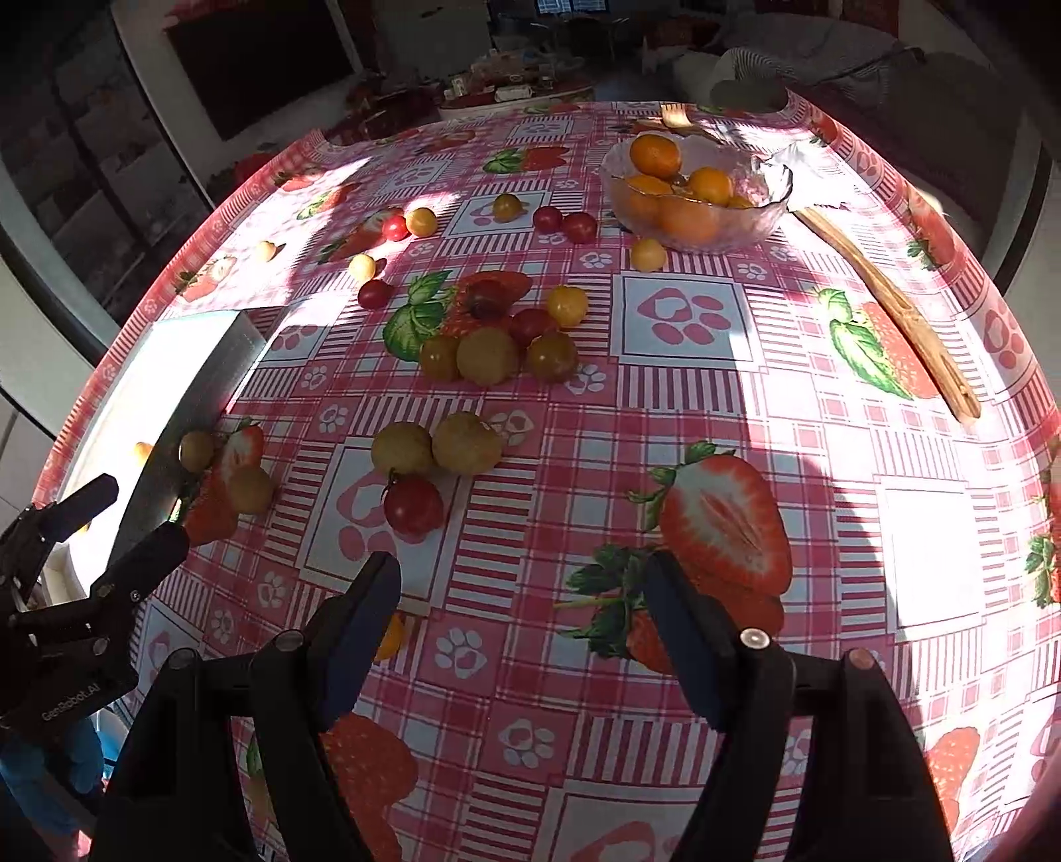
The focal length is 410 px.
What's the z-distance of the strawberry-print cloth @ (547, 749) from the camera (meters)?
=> 0.109 m
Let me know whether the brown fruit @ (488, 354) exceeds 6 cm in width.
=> No
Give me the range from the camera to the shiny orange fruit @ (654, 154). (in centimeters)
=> 20.5 cm
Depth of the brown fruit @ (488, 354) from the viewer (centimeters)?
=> 17.1 cm
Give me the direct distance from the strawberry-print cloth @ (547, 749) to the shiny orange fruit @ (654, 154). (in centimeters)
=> 32.0 cm
